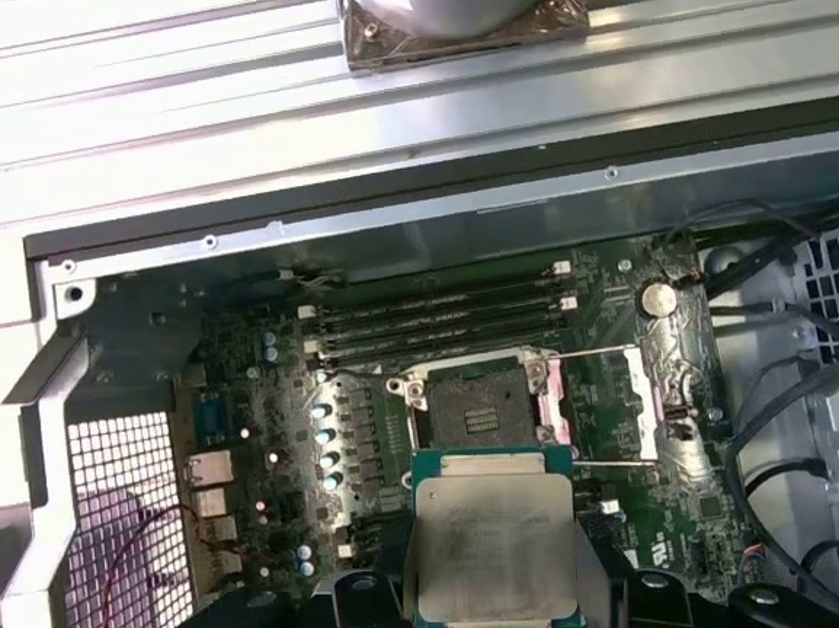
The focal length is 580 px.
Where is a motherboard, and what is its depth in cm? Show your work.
Location: (338, 439)
Endpoints: (188, 473), (727, 414)
Apparent size = √((727 - 188)² + (473 - 414)²) = 542 px
Physical size ≈ 30.2 cm
Distance = focal length × physical size / apparent size = 580 × 30.2 / 542 = 32.3 cm
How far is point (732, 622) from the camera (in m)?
0.10
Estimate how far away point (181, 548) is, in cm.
29.2
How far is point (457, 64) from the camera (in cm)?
37.6
